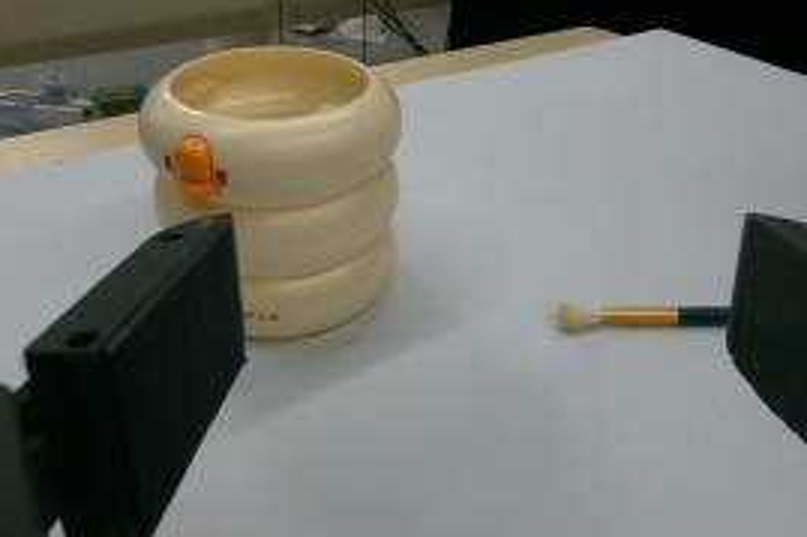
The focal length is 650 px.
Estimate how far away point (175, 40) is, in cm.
157.2
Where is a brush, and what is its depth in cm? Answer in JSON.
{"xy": [577, 316], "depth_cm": 28.4}
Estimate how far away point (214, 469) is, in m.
0.22
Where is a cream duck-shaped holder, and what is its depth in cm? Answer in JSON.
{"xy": [268, 121], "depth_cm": 22.6}
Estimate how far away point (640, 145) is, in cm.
45.9
